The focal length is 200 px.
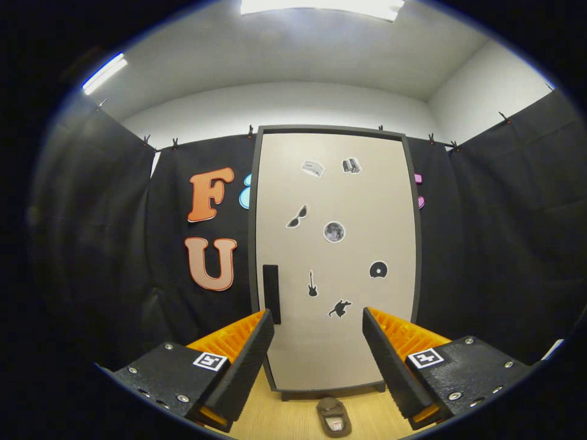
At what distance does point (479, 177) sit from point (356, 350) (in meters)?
1.263

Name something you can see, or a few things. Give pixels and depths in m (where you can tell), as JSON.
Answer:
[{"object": "wooden floor", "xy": [286, 418]}, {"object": "shoe cabinet door", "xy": [335, 256], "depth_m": 0.389}, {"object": "dark vertical handle", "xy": [271, 293], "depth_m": 0.366}]

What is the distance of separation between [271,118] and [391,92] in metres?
1.228

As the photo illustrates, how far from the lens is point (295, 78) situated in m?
1.344

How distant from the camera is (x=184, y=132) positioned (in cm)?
119.9

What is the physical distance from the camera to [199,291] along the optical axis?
89.3 cm

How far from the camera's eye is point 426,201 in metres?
0.930

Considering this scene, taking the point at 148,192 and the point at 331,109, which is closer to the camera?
the point at 148,192

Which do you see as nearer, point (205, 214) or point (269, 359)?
point (269, 359)

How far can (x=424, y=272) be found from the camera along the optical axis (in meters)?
0.852

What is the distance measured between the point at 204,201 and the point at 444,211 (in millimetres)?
1329

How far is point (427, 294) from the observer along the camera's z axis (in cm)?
82.4

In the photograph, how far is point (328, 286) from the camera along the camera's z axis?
38.0 cm

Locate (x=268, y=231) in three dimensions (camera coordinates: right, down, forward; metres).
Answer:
(-0.052, 0.026, 0.406)

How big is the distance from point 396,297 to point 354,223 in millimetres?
213

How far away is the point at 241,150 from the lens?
1.035m

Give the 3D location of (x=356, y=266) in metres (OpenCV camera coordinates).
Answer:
(0.128, 0.109, 0.383)

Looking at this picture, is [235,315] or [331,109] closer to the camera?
[235,315]
